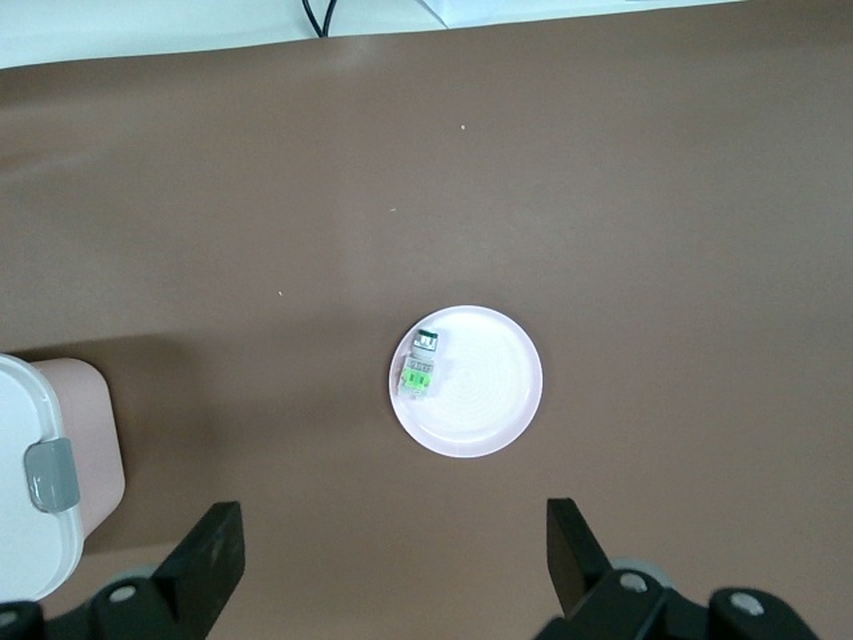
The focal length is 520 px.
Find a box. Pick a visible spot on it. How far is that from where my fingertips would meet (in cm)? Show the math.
Where the fingertips would meet: pixel (395, 509), depth ≈ 16.4 cm
Box: pixel (35, 474), depth ≈ 46.6 cm
Forward = object depth - fingertip depth = 46.6 - 16.4 = 30.2 cm
Right of the fingertips ≈ -34.9 cm
Down from the fingertips ≈ 7.9 cm
Straight-line distance = √(forward² + right² + down²) = √(30.2² + (-34.9)² + 7.9²) = 46.8 cm
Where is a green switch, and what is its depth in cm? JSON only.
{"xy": [423, 364], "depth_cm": 60.5}
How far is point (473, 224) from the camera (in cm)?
62.5
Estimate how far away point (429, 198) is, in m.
0.620
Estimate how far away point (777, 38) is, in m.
0.625
